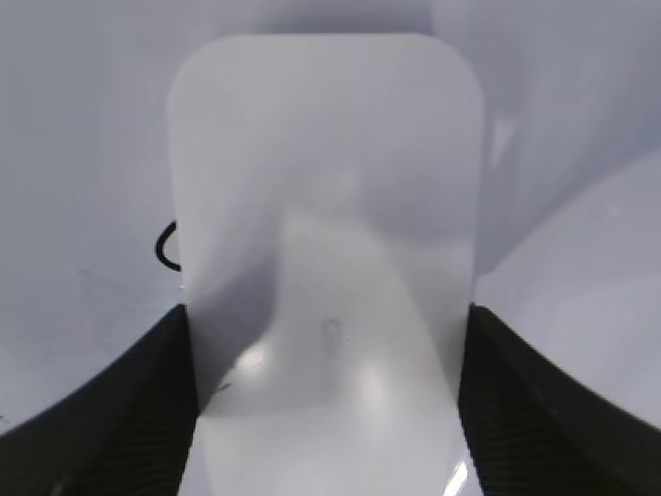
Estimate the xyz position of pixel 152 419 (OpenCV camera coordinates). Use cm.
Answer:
(-3.1, 3.2, 8.7)

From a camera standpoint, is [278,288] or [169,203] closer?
[278,288]

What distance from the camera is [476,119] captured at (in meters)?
0.10

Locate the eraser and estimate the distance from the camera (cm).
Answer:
(324,208), 10.5 cm

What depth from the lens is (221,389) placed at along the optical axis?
11.6cm

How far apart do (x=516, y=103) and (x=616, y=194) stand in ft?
0.13

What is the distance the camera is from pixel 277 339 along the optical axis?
11.2 cm

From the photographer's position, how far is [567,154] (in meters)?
0.14

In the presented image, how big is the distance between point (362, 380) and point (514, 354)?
3.7 centimetres

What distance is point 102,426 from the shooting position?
72mm

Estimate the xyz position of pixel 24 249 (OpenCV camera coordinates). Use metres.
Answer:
(-0.090, 0.006, 0.150)

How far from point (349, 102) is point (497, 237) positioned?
7.2cm

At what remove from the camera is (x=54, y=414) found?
2.97 inches

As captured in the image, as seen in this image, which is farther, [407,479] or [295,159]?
[407,479]

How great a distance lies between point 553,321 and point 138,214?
0.13 meters

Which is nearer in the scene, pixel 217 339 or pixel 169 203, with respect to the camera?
pixel 217 339

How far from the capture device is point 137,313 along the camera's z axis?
0.16m

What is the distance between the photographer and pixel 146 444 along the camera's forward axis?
0.276 ft
